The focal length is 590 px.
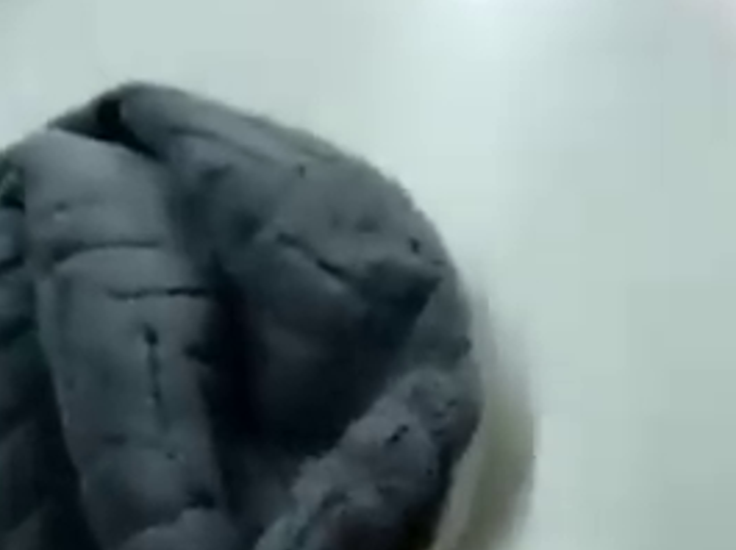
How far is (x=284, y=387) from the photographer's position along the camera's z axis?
0.120 meters

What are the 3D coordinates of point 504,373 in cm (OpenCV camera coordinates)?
(3.9, 2.8, 16.3)

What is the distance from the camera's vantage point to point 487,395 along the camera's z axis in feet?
0.527

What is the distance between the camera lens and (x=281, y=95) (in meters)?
0.274

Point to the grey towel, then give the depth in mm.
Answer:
(143, 454), 100 mm

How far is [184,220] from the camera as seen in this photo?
5.17 inches

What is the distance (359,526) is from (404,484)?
11mm

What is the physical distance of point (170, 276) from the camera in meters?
0.120

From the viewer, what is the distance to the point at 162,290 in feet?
0.382

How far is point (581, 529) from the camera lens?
0.433ft

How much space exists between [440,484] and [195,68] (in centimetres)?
29.5

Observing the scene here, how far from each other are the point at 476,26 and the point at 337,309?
0.696 ft

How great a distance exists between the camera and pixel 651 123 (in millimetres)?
208

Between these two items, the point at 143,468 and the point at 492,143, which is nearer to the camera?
the point at 143,468

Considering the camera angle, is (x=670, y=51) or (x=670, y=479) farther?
(x=670, y=51)

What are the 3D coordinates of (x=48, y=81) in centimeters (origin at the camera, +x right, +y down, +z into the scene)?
(-25.2, -16.9, 40.3)

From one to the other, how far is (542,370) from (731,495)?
2.58 inches
